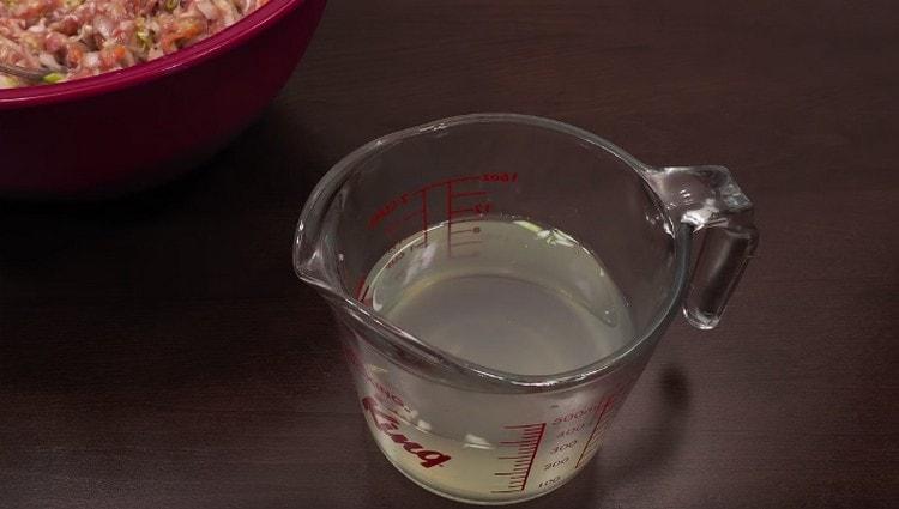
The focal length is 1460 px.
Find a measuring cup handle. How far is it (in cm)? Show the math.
Location: (720, 236)
Endpoints: (698, 167), (717, 323)
Size in pixels = sqrt((717 - 698)**2 + (323 - 167)**2) = 157 px
Real size ~ 4.6 cm
Distance = focal length * real size / size in pixels = 1460 * 4.6 / 157 = 42.8 cm
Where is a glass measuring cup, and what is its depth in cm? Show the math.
Location: (553, 204)
Endpoints: (348, 355), (740, 193)
Size in pixels = sqrt((740 - 348)**2 + (355 - 193)**2) = 424 px
Real size ~ 12.6 cm
Distance = focal length * real size / size in pixels = 1460 * 12.6 / 424 = 43.4 cm
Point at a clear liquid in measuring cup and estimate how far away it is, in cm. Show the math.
Location: (501, 296)
Endpoints: (372, 270), (631, 322)
Size in pixels = sqrt((631 - 372)**2 + (322 - 270)**2) = 264 px
Real size ~ 8.3 cm
Distance = focal length * real size / size in pixels = 1460 * 8.3 / 264 = 45.9 cm
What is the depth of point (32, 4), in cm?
49.9
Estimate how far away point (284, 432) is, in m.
0.458
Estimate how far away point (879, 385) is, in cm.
47.6
